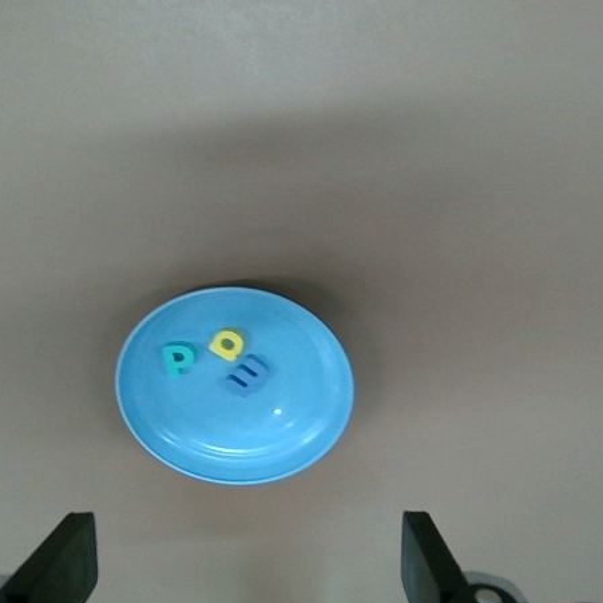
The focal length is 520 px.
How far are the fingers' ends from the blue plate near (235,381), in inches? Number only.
11.1
